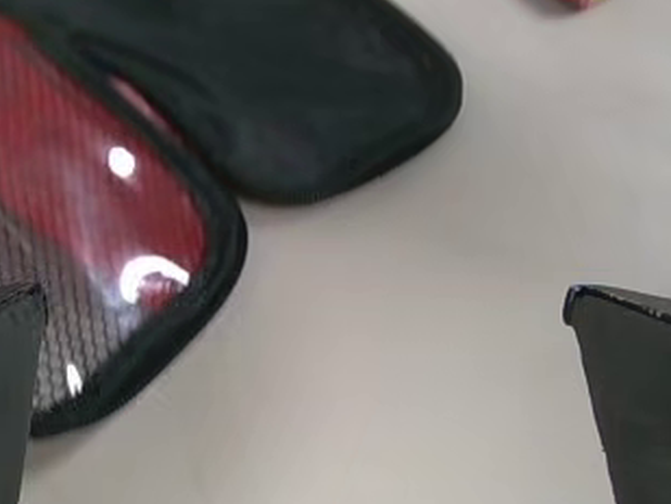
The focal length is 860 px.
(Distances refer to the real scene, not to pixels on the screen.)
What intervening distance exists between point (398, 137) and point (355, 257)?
0.172 feet

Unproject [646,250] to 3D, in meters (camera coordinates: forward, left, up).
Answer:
(0.281, -0.097, 0.000)

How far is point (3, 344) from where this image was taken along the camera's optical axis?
0.083m

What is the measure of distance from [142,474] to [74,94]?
0.416ft

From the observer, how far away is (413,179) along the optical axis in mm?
293

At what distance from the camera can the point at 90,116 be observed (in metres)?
0.269

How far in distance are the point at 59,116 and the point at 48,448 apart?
10.6cm

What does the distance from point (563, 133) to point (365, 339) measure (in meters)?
0.116

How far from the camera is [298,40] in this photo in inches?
12.82

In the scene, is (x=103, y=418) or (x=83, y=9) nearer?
(x=103, y=418)

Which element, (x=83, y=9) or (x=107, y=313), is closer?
(x=107, y=313)

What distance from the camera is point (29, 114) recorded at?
0.855ft

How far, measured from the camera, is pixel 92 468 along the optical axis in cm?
21.8

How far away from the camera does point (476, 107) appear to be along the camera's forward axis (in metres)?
0.319

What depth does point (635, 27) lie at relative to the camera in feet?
1.165

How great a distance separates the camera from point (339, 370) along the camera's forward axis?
0.801 feet

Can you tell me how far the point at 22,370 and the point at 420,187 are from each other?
0.212 m

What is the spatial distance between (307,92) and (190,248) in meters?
0.084

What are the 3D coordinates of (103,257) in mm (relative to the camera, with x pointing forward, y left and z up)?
(247, 69, -2)

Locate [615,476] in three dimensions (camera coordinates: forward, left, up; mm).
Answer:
(97, -30, -24)
